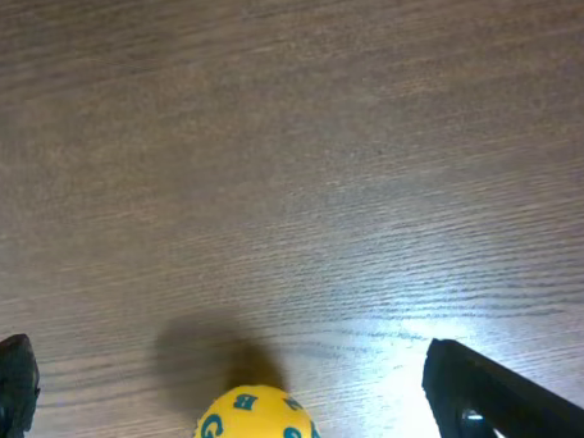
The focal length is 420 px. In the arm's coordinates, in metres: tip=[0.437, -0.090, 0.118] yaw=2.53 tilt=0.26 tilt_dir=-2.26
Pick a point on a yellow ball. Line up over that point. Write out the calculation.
Yellow ball: pixel (255, 413)
Going straight down, the gripper lands at: (231, 231)
Gap right in the image ≈ 0.012 m
Gap up in the image ≈ -0.077 m
Image right, in the arm's axes = (cos(yaw), sin(yaw)) = (cos(2.53), sin(2.53)) = (-0.819, 0.574)
Image up, in the arm's axes = (-sin(yaw), cos(yaw)) = (-0.574, -0.819)
Move = gap right × image right + gap up × image up = 0.012 × (-0.819, 0.574) + (-0.077) × (-0.574, -0.819) = (0.034, 0.070) m
New position = tip + move = (0.437, -0.090) + (0.034, 0.070) = (0.471, -0.020) m
Length of the move = √(0.034² + 0.070²) = 0.078 m
Already lined up (within 0.02 m)? 0.078 ≥ 0.02, so no
